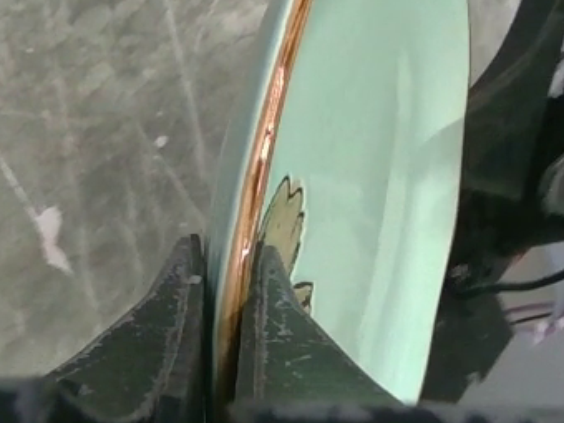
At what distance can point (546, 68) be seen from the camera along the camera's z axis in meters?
0.305

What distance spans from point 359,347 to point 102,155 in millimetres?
189

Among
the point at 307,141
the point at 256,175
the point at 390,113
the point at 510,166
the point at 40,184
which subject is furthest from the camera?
the point at 40,184

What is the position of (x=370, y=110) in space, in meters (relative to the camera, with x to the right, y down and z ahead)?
(0.025, -0.029, 0.205)

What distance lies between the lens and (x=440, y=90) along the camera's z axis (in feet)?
0.769

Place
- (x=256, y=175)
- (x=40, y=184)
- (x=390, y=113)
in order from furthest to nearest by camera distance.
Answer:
(x=40, y=184) > (x=390, y=113) > (x=256, y=175)

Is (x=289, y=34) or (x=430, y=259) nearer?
(x=289, y=34)

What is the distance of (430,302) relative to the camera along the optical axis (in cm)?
25.8

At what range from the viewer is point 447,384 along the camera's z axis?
497mm

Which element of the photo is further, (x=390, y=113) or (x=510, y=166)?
(x=510, y=166)

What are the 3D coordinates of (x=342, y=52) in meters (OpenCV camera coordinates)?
(0.016, -0.041, 0.183)

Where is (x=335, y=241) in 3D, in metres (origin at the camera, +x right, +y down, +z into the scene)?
(0.015, 0.008, 0.202)

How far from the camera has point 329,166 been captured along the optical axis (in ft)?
0.621

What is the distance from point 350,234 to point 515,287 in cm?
39.6

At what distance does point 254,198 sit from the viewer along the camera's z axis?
0.111m

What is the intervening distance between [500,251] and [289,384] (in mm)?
501

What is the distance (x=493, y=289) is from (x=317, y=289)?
1.270 feet

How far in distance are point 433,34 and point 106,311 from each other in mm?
208

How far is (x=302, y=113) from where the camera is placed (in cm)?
16.9

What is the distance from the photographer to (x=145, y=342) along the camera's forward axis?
91 millimetres

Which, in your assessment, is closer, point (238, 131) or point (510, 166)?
point (238, 131)

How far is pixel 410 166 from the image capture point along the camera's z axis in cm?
23.4

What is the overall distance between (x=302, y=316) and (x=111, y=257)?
264 millimetres
